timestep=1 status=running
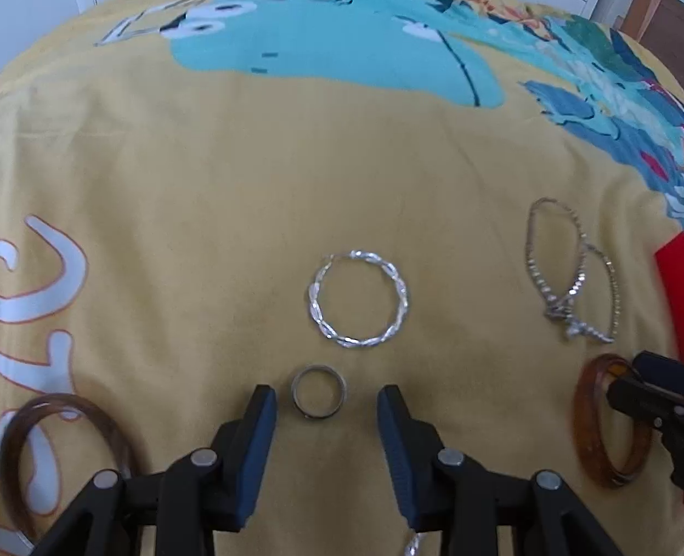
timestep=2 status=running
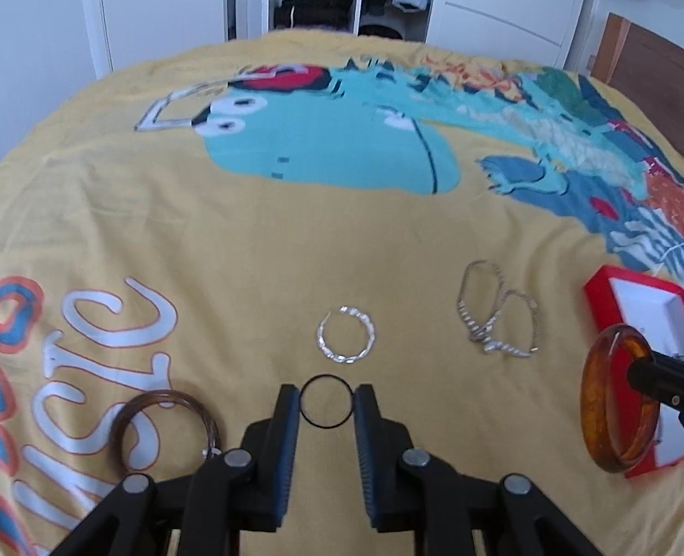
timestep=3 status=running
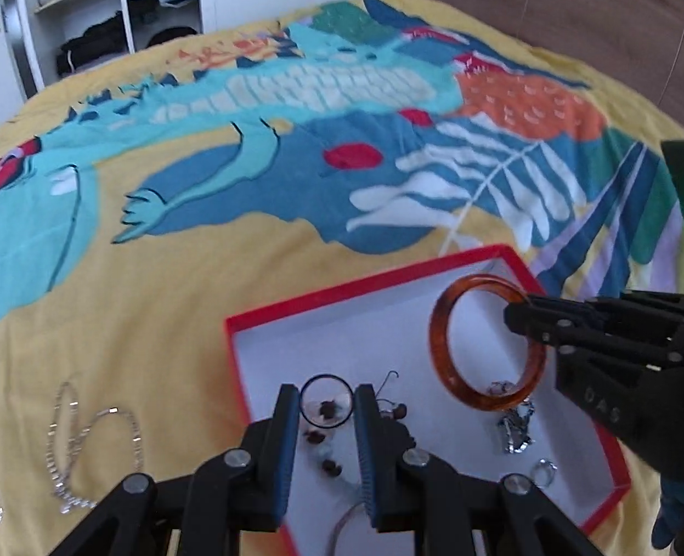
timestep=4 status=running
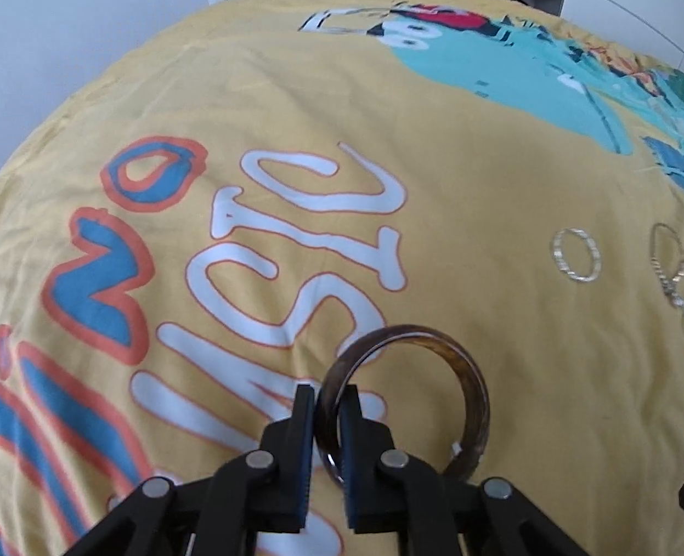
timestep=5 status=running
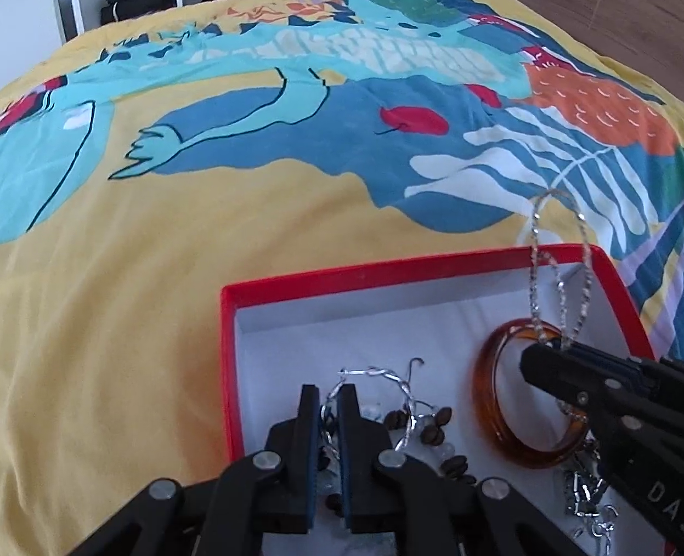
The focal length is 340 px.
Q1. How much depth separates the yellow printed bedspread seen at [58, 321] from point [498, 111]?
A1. by 7.0 inches

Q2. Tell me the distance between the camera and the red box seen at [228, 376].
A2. It's 3.9 inches away.

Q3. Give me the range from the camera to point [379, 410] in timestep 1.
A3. I'd say 4.3 inches.

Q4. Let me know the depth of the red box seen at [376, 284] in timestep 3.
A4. It's 8.1 inches away.

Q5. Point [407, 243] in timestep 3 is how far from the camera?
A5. About 10.2 inches from the camera.

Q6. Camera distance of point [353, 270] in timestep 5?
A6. 4.9 inches or so.

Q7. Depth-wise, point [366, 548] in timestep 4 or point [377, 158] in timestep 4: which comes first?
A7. Point [366, 548] in timestep 4, it seems.

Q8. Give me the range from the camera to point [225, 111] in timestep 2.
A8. It's 17.4 inches away.

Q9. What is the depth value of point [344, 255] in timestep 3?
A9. Around 9.7 inches.

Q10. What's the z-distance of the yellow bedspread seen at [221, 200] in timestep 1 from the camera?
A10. Close to 5.8 inches.

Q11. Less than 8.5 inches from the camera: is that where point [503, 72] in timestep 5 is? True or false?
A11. false

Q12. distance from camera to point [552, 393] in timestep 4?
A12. I'd say 5.5 inches.

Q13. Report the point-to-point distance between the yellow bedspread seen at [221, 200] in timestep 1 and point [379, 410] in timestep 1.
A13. ~4.5 inches

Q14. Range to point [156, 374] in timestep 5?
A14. Approximately 5.0 inches.

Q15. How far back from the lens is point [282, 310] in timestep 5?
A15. It's about 5.1 inches away.

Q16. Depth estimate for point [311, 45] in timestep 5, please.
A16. I'd estimate 14.5 inches.

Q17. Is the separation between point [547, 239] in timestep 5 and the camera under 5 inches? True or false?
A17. false

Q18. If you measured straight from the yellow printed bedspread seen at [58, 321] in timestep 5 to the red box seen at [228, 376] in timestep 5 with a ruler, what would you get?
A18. Looks like 4.7 inches.

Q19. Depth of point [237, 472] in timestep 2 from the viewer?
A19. It's 2.5 inches away.

